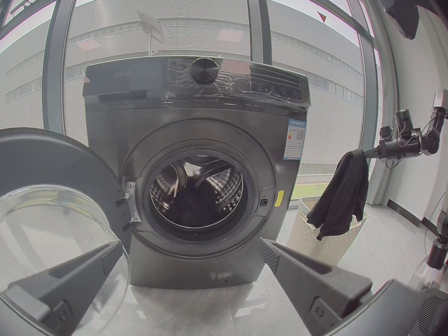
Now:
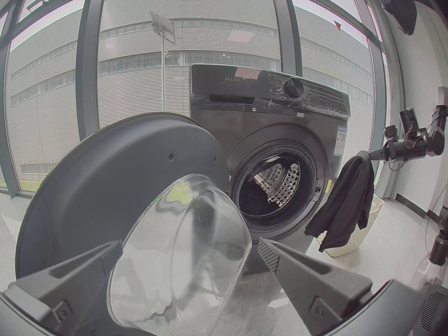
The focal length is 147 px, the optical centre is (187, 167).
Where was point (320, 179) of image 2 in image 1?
[266, 190]
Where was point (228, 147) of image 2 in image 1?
[125, 150]
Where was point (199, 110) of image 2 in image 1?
[91, 113]
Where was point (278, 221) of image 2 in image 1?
[212, 237]
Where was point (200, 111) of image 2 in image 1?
[92, 114]
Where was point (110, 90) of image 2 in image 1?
[75, 91]
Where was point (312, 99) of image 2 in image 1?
[237, 83]
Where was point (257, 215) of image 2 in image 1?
[191, 227]
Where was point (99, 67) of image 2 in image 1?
[67, 69]
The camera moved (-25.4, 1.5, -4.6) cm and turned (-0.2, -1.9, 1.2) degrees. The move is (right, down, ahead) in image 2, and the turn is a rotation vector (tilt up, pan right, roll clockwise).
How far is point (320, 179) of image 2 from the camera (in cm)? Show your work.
Match in image 1: (266, 190)
Lens distortion: too large to triangulate
Depth by eye ≈ 43.0 cm
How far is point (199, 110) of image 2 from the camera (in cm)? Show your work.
Match in image 1: (91, 113)
Lens distortion: too large to triangulate
Depth by eye ≈ 36.4 cm
